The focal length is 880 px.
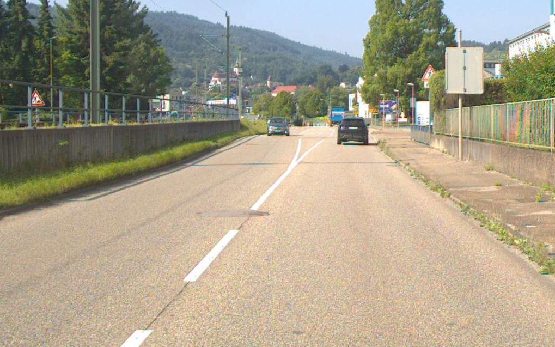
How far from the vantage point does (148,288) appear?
8271 mm

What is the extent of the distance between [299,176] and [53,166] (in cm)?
651

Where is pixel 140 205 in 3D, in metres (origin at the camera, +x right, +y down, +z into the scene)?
(-2.46, 0.54, 16.28)

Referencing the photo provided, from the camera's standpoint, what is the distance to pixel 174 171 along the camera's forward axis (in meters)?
26.6

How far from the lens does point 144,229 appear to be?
12876mm

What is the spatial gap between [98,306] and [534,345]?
11.6 feet

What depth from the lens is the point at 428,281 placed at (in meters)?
8.67

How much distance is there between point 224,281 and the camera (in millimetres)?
8592

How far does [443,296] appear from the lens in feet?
25.8

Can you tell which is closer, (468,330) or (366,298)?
(468,330)

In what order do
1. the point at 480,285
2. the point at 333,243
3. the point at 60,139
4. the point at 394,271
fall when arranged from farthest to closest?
the point at 60,139
the point at 333,243
the point at 394,271
the point at 480,285

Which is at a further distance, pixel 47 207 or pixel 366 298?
pixel 47 207

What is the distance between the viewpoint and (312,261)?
988cm

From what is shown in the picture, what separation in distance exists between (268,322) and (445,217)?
781cm

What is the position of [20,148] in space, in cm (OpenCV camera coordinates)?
(-544, -51, 1932)

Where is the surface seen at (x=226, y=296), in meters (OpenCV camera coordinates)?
(-0.44, 1.03, 7.89)

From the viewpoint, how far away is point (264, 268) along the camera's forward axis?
939 centimetres

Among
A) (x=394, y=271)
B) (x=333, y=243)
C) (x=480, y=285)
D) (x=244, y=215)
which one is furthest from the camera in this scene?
(x=244, y=215)

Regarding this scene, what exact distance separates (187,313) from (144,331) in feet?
2.06

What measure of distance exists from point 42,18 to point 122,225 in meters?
70.9

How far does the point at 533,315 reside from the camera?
701cm

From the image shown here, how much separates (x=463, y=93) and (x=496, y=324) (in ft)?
76.8

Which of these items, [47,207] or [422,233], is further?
[47,207]
